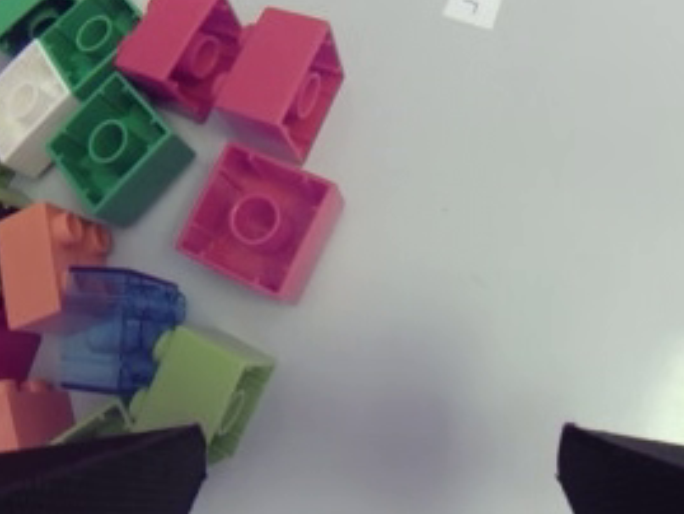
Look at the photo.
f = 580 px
Input: how far away is the lime green brick located at column 202, row 390 from the camera in this shot
[cm]
Output: Approximately 13 cm.
Input: If I'm looking through this camera, how far away is the translucent blue brick located at column 120, row 309? [cm]
Output: Approximately 14 cm.
Input: the depth at the point at column 392, row 120? [cm]
Output: Approximately 17 cm.
Input: What depth does the camera see the point at column 153, row 204 at? [cm]
Output: Approximately 17 cm.
Input: Estimate the real-world distance between the lime green brick located at column 202, row 390 and the translucent blue brick located at column 120, row 309. [cm]
Output: Approximately 3 cm.
